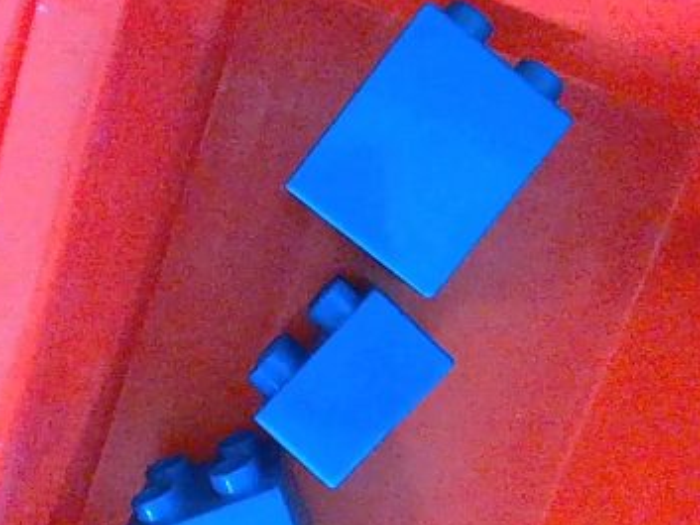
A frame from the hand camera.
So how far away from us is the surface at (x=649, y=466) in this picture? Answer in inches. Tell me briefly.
Looks like 5.6 in.
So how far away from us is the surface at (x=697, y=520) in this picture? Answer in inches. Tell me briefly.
Looks like 4.8 in.
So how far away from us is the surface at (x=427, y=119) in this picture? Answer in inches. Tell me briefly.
Looks like 5.2 in.
